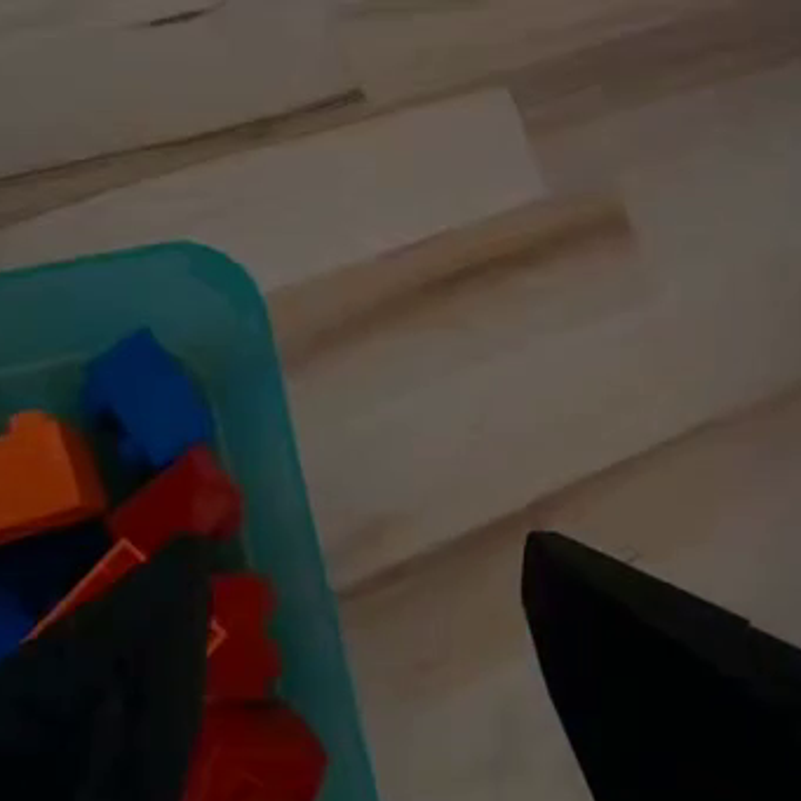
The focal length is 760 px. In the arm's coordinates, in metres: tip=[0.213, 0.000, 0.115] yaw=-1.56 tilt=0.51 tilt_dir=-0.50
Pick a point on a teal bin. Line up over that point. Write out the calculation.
Teal bin: pixel (280, 447)
Going straight down, the gripper lands at: (243, 532)
Error right in the image ≈ 0.001 m
Error up in the image ≈ 0.021 m
Image right, in the arm's axes = (cos(yaw), sin(yaw)) = (cos(-1.56), sin(-1.56)) = (0.011, -1.000)
Image up, in the arm's axes = (-sin(yaw), cos(yaw)) = (1.000, 0.011)
Move = error right × image right + error up × image up = 0.001 × (0.011, -1.000) + 0.021 × (1.000, 0.011) = (0.021, -0.001) m
Target = tip + move = (0.213, 0.000) + (0.021, -0.001) = (0.234, -0.001) m
Length of the move = √(0.021² + (-0.001)²) = 0.021 m
Already lined up (within 0.02 m)? 0.021 ≥ 0.02, so no
